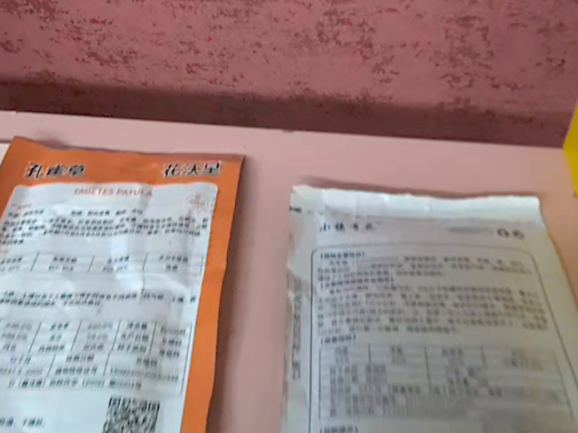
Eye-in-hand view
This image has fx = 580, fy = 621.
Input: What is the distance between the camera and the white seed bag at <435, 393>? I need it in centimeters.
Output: Estimated at 19.3 cm.
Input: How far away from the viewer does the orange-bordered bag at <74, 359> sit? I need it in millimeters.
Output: Around 200 mm.
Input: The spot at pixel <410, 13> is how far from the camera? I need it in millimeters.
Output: Its depth is about 397 mm.
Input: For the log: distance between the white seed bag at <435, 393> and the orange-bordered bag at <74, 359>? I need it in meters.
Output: Best guess: 0.121 m.
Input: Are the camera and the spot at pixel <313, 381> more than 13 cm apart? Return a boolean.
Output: true
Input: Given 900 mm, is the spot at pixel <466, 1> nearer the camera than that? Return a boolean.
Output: true
